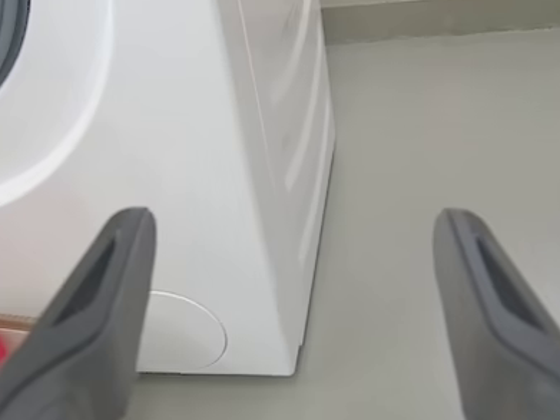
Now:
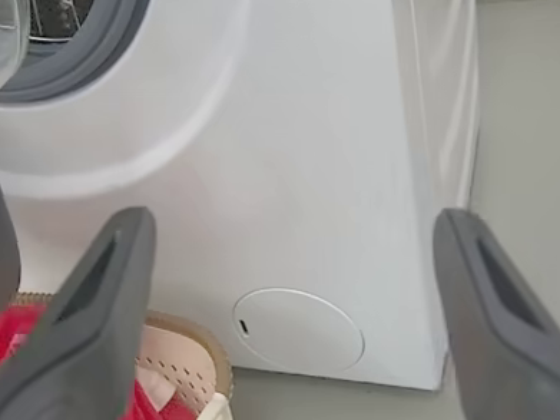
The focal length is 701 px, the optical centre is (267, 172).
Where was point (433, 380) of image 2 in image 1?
[287, 367]
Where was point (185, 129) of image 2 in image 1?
[58, 152]
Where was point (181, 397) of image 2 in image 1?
hidden
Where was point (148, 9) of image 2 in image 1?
[21, 49]
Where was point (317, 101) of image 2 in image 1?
[170, 124]
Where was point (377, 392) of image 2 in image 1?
[242, 385]
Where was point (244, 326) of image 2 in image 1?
hidden
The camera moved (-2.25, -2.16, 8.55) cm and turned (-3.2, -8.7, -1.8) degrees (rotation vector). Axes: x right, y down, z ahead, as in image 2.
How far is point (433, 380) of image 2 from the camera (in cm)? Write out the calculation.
In image 1: (287, 367)
Lens distortion: small
Without the rotation = (287, 367) rotated by (3.2, 8.7, 1.8) degrees = (388, 330)
Disparity in y = 330 - 380 = -50 px
Pixels from centre = 330 - 172 = 158 px
Depth = (focal length * move down - pixels from centre * move ahead) / disparity = (701 * (-2.16) - 158 * 8.55) / (-50) = (-1514.16 - 1350.9) / (-50) = -2865.06 / (-50) = 57.3 cm
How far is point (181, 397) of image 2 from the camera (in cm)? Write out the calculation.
In image 1: hidden, so can't triangulate
Depth: about 57.2 cm
